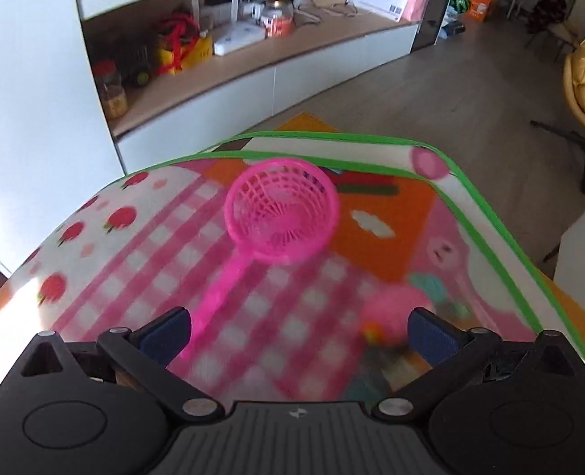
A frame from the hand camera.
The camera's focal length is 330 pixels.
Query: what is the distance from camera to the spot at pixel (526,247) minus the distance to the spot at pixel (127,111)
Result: Close to 208 mm.
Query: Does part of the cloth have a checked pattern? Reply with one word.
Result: Yes
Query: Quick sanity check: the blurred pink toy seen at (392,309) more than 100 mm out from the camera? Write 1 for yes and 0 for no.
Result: 1
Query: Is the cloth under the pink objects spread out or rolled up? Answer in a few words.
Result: spread out
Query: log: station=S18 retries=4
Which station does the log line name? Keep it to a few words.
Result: S18
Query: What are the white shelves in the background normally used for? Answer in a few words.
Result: storing things
